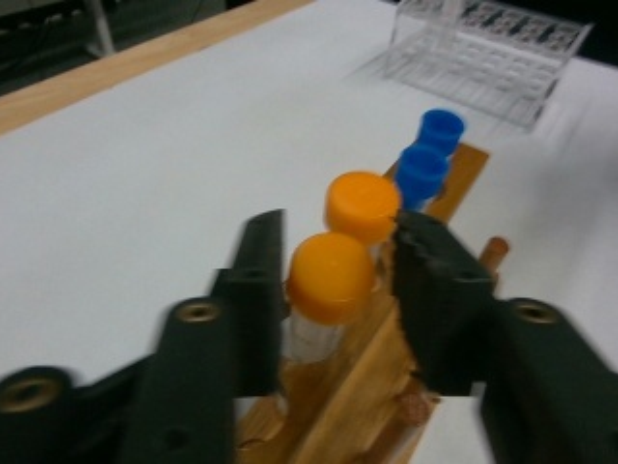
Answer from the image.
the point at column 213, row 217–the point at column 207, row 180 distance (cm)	3.9
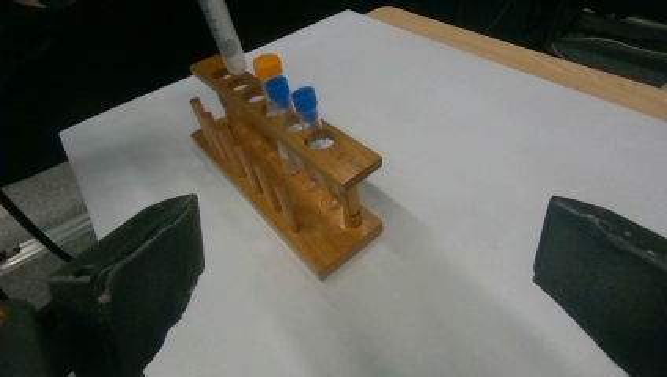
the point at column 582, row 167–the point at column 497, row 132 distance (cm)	8.3
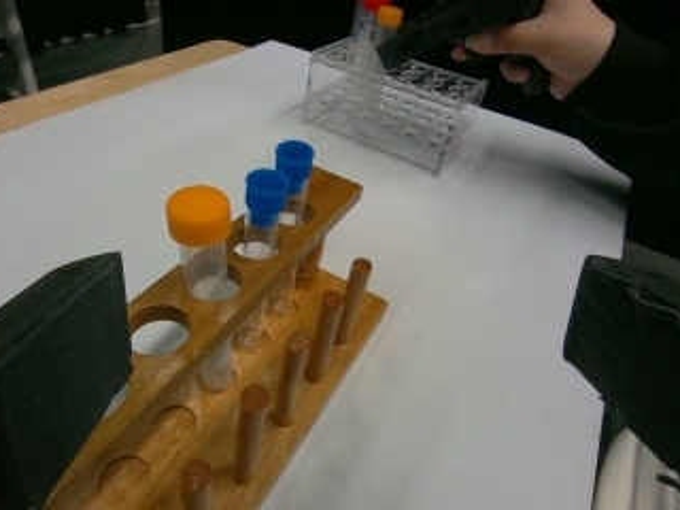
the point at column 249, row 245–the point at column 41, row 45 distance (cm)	246.9
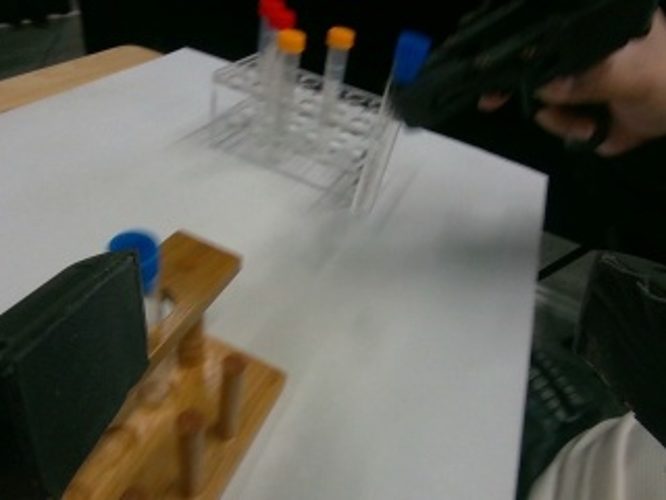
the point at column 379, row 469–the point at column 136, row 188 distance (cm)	28.2
